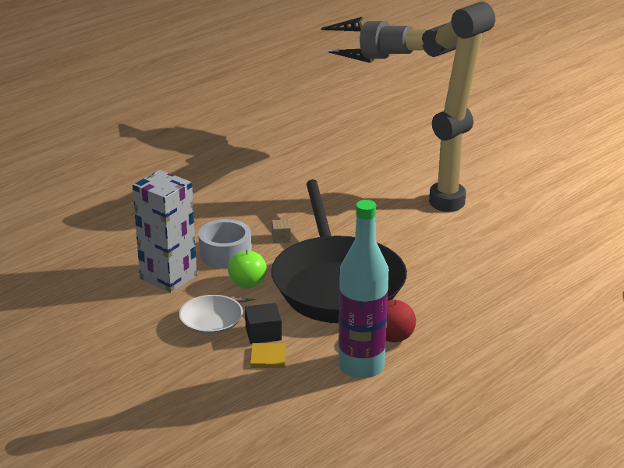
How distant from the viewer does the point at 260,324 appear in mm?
2075

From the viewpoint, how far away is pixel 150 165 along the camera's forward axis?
8.631 feet

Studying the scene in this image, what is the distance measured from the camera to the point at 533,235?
239.3 centimetres

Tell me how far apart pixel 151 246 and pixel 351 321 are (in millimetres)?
433

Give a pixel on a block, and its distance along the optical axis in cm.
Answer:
[263, 323], 207.5 cm

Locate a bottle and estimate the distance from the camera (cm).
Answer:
(363, 300), 193.4 cm

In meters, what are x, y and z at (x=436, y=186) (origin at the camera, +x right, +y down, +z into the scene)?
(0.248, -0.096, 2.488)

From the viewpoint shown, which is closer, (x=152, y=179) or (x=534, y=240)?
(x=152, y=179)

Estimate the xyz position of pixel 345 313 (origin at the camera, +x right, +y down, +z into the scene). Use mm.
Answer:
(53, 126, 1962)

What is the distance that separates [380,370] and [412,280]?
0.926ft

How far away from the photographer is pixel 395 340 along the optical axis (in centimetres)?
207.4

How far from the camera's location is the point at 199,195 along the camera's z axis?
8.278 feet

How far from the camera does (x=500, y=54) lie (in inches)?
123.74

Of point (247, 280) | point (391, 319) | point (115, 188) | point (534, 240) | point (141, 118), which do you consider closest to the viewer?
point (391, 319)

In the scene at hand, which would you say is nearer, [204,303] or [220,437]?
[220,437]

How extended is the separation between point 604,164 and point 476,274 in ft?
1.743

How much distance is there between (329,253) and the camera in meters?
2.302

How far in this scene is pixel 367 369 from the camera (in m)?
2.005

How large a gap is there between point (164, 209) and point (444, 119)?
586mm
